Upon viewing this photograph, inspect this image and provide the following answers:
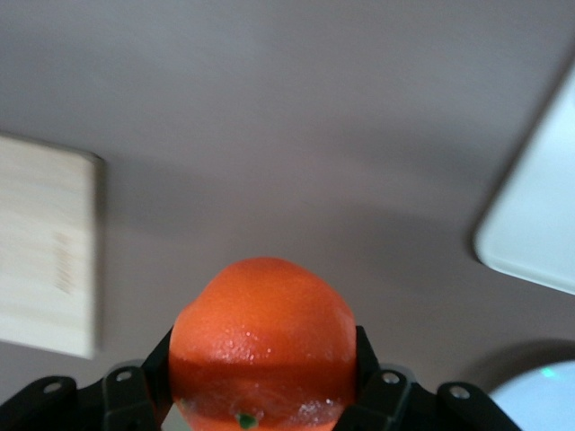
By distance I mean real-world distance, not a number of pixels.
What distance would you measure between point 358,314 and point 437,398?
10.90 inches

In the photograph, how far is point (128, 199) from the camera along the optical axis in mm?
336

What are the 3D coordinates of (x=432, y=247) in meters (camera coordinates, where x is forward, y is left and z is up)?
(0.345, -0.141, -0.028)

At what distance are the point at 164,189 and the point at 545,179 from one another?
352 mm

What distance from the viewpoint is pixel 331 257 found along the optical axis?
353 mm

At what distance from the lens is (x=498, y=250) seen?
33.8 centimetres

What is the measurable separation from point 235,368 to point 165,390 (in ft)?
0.11

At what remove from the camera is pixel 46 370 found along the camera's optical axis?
42.2 cm

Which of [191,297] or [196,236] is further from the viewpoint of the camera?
[191,297]

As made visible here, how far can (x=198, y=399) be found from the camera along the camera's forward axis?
4.57 inches

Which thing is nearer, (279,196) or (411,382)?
(411,382)

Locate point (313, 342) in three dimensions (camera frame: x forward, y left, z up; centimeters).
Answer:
(11.3, -0.7, -4.0)

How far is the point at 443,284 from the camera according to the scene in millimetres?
361

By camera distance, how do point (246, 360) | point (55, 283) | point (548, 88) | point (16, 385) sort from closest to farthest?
1. point (246, 360)
2. point (548, 88)
3. point (55, 283)
4. point (16, 385)

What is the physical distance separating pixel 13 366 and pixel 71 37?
0.39 metres

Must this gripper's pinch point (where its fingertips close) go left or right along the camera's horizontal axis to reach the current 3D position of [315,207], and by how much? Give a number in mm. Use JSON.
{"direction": "right", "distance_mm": 35}

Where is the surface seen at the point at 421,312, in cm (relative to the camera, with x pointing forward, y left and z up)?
(37.4, -14.2, -10.1)

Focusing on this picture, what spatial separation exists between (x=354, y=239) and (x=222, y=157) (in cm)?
14.9

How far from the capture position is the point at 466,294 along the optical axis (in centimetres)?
36.4

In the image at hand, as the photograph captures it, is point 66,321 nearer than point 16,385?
Yes

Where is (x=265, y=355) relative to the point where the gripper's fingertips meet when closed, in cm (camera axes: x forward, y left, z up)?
(-5.4, -0.2, 1.9)

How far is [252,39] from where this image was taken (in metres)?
0.28

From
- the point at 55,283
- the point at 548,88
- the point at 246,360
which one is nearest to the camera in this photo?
the point at 246,360

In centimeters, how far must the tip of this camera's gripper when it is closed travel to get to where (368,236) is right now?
20.4

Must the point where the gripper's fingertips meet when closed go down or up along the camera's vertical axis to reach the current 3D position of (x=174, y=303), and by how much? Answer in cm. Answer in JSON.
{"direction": "down", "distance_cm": 2.9}

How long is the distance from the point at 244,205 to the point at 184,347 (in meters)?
0.22

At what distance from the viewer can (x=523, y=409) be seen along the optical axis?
1.329ft
